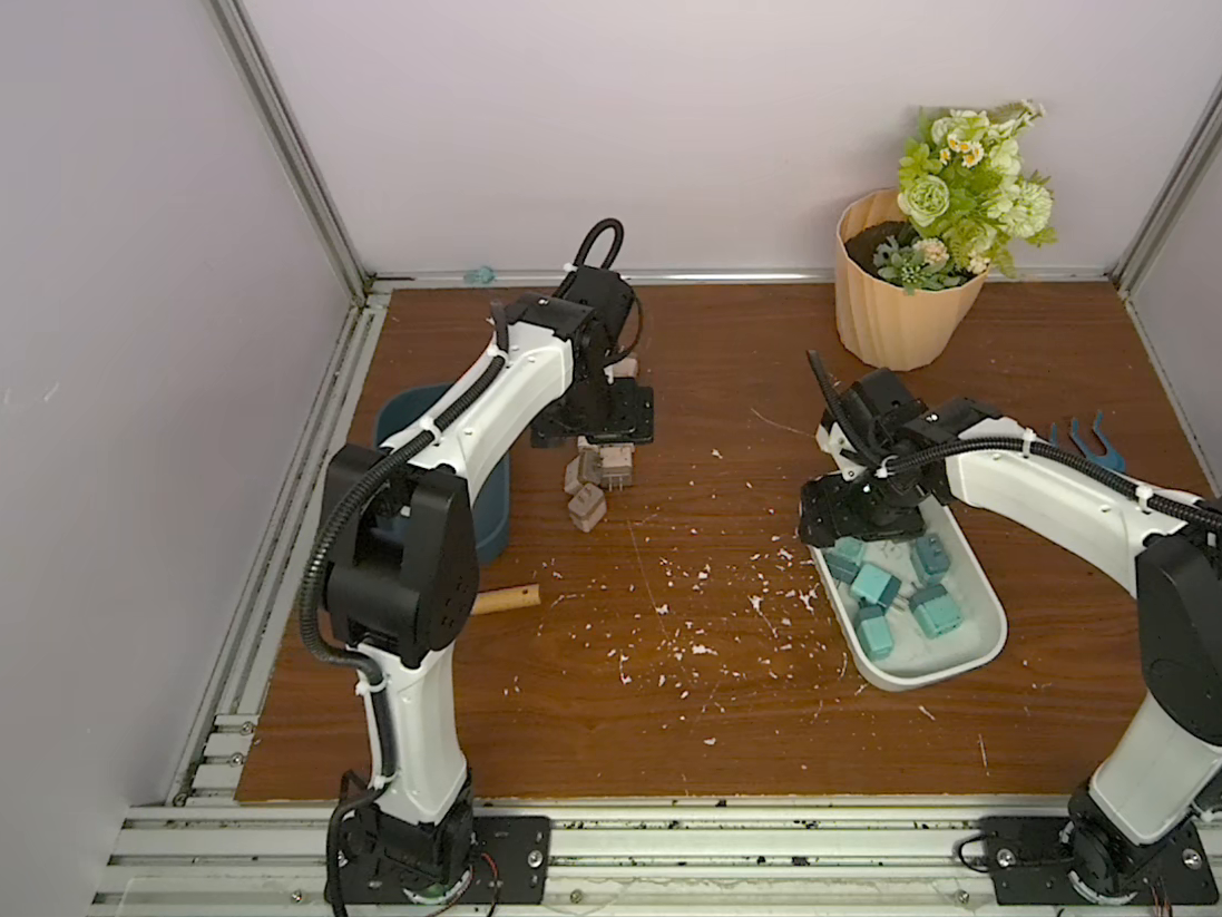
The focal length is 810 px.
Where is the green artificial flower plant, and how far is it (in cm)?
(966, 189), 94.4 cm
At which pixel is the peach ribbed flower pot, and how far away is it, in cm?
(883, 323), 103.1 cm
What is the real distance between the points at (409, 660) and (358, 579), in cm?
6.4
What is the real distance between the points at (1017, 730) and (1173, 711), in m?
0.361
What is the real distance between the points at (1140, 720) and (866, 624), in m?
0.313
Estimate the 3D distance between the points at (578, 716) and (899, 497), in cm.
40.8
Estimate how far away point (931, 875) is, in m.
0.745
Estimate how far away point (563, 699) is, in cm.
85.3
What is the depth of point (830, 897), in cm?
74.0
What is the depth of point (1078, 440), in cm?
104.5
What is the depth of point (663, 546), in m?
0.954
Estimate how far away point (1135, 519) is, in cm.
51.1
